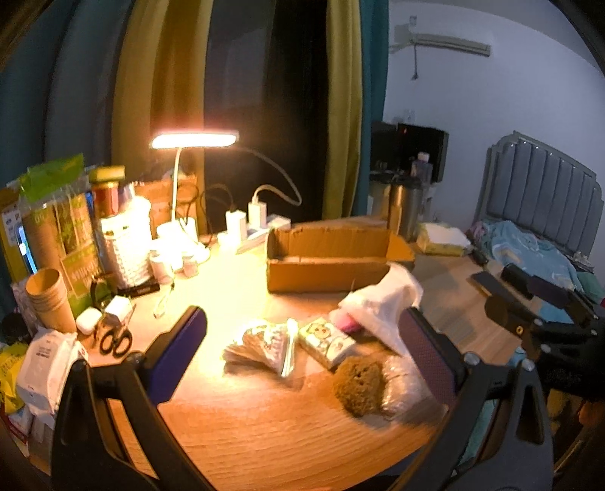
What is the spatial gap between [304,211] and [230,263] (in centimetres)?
77.4

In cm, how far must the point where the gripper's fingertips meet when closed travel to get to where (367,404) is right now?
16.3

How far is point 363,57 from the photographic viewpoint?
892mm

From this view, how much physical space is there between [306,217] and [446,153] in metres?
1.549

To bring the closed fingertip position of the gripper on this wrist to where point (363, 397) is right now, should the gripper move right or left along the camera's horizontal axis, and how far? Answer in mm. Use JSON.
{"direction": "right", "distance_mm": 66}

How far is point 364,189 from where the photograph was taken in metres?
1.230

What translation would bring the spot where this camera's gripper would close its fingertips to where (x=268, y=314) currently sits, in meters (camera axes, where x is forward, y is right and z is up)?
(0.216, -0.049, -0.074)

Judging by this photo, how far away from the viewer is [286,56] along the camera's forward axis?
0.906m

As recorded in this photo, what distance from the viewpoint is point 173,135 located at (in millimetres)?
264

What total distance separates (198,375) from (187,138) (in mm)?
332

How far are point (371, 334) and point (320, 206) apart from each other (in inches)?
37.12

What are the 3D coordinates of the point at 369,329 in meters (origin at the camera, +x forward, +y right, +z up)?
(0.286, 0.091, -0.113)

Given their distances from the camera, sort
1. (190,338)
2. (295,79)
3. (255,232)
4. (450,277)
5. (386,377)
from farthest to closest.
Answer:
1. (295,79)
2. (255,232)
3. (450,277)
4. (386,377)
5. (190,338)

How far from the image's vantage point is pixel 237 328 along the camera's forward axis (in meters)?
0.315

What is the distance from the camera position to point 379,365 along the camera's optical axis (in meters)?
0.241

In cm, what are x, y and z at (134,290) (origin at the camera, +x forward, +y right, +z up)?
(33.2, -29.8, -8.3)

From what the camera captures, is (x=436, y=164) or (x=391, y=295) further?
(x=436, y=164)

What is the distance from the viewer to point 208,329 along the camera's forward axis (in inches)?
12.05

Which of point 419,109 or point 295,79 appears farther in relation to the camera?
point 419,109

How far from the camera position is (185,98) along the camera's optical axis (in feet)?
1.496

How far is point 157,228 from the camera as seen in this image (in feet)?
1.492

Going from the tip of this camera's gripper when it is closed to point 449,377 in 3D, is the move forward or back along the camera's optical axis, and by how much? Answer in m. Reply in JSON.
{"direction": "back", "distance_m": 0.072}

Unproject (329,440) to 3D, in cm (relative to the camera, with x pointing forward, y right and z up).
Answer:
(17.3, 2.9, -20.1)

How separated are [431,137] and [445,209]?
2.399 ft

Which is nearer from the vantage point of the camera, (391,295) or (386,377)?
(386,377)

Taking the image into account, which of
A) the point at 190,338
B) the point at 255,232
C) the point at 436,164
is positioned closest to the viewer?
the point at 190,338

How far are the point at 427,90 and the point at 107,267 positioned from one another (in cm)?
246.4
